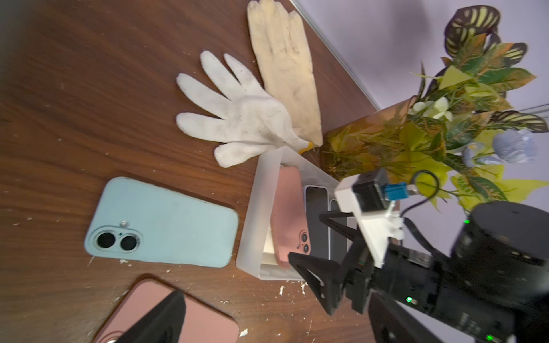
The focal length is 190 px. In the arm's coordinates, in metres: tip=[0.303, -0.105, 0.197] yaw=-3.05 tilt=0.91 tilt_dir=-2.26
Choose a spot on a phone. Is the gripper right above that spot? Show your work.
Phone: at (151, 224)
Where the gripper would land: (174, 242)
Error right in the image: about -0.024 m
Error up in the image: about 0.021 m
Image right, in the arm's axes = (cos(yaw), sin(yaw)) = (cos(-3.05), sin(-3.05)) = (-0.996, -0.091)
Image up, in the arm's axes = (-sin(yaw), cos(yaw)) = (0.091, -0.996)
Move = error right * image right + error up * image up = -0.024 * (-0.996, -0.091) + 0.021 * (0.091, -0.996) = (0.026, -0.019) m
New position = tip + move = (0.303, -0.105) + (0.026, -0.019) = (0.329, -0.124) m
Length of the move = sqrt(0.026^2 + (-0.019)^2) = 0.032 m
Lined up (within 0.02 m)? 0.032 >= 0.02, so no
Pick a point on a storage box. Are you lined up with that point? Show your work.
Storage box: at (267, 160)
Where the gripper would land: (174, 242)
Error right in the image: about 0.122 m
Error up in the image: about 0.106 m
Image right, in the arm's axes = (cos(yaw), sin(yaw)) = (cos(-3.05), sin(-3.05)) = (-0.996, -0.091)
Image up, in the arm's axes = (-sin(yaw), cos(yaw)) = (0.091, -0.996)
Move = error right * image right + error up * image up = 0.122 * (-0.996, -0.091) + 0.106 * (0.091, -0.996) = (-0.112, -0.117) m
New position = tip + move = (0.303, -0.105) + (-0.112, -0.117) = (0.191, -0.222) m
Length of the move = sqrt((-0.112)^2 + (-0.117)^2) = 0.162 m
Lined up (within 0.02 m)? 0.162 >= 0.02, so no
